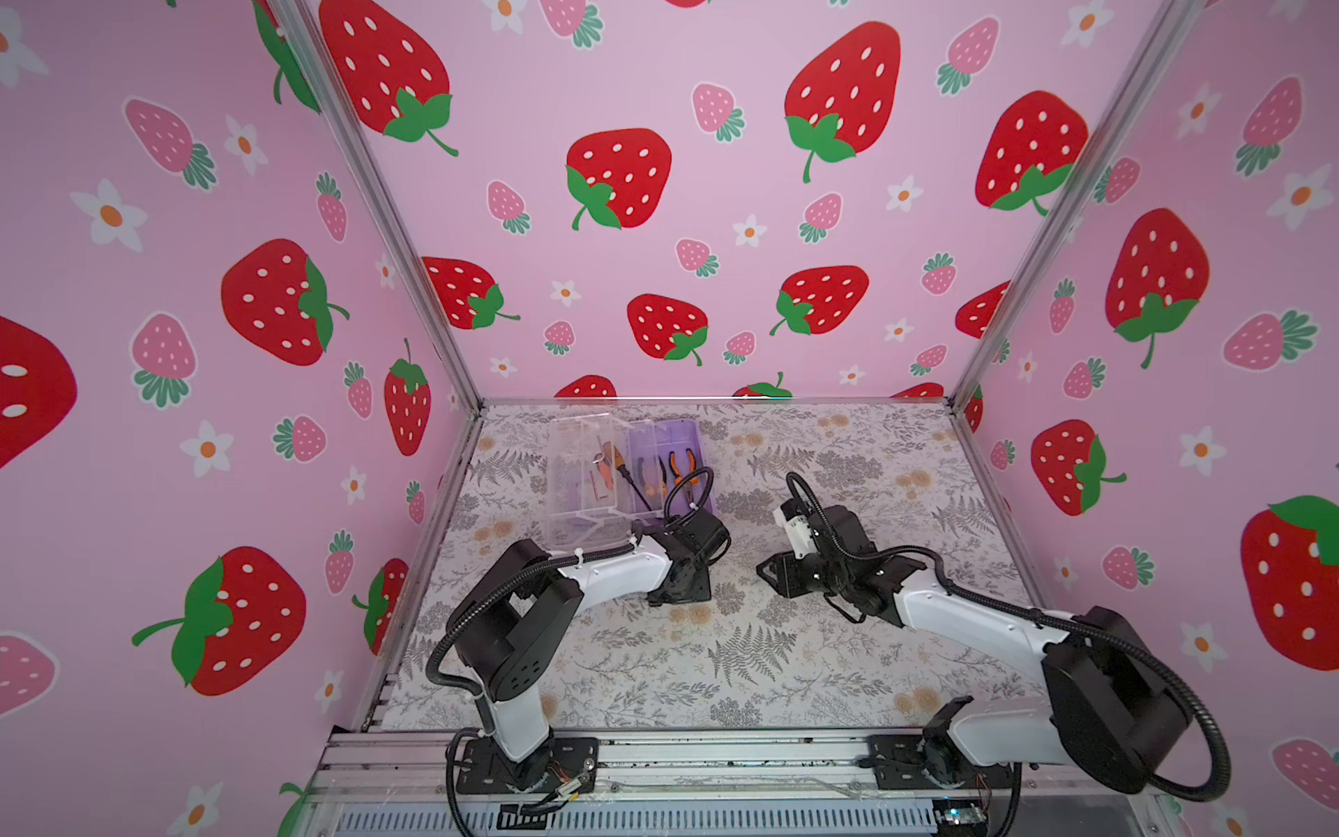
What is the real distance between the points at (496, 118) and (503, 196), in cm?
12.2
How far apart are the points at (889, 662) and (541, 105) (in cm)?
107.2
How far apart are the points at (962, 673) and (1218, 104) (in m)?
0.869
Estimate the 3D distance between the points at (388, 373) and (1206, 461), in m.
1.274
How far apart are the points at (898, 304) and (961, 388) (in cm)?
30.9
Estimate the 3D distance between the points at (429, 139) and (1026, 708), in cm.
114.5
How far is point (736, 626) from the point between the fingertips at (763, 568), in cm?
11.7
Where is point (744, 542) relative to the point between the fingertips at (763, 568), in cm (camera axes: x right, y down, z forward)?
-1.9, -2.1, 12.7
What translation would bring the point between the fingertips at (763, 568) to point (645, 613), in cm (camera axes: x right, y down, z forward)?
-20.6, 8.9, 3.5
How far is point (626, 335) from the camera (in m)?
1.132
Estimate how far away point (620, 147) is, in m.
0.848
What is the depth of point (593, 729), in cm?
79.6
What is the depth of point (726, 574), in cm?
95.6
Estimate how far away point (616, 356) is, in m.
1.184
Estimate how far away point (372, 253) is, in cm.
92.0
